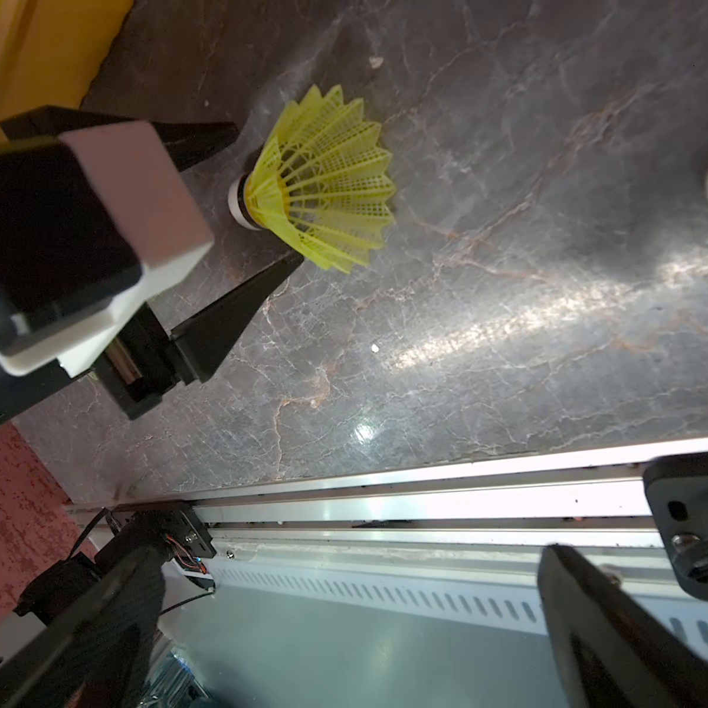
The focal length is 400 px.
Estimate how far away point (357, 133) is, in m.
0.171
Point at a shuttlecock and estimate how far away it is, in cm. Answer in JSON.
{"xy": [315, 190], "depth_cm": 19.0}
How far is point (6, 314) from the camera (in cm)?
7.9
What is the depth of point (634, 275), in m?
0.152
